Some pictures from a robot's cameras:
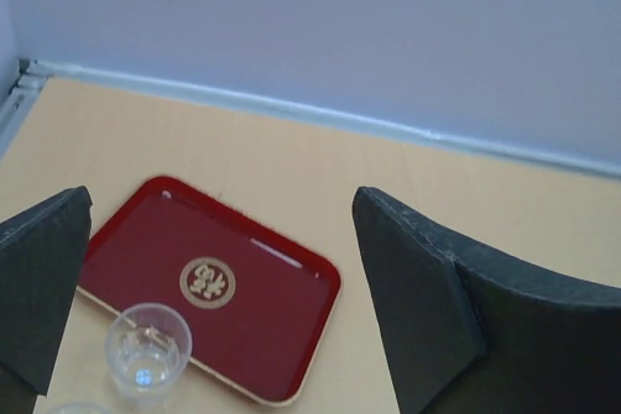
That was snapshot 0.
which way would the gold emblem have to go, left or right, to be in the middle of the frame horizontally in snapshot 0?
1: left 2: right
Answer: 2
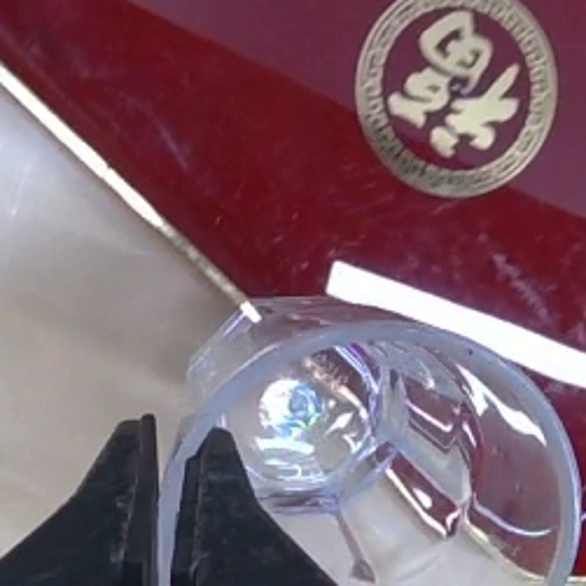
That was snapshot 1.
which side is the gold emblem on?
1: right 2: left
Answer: 1
